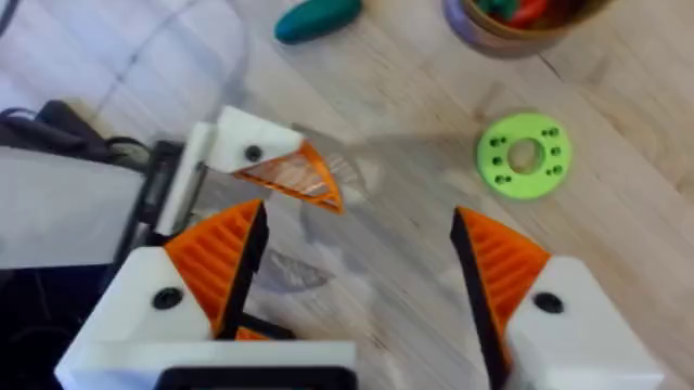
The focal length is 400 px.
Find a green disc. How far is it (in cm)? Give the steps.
Pixel: (528, 126)
Endpoints: (476, 156), (570, 156)
Size in the image = 570 - 476 = 94 px
Actual size: about 9.3 cm
Distance = focal length * actual size / size in the image = 400 * 9.3 / 94 = 39.6 cm
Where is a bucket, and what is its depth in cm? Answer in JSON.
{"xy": [497, 39], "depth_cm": 33.9}
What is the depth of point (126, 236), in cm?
22.9
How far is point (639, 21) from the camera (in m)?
0.40
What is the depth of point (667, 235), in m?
0.42
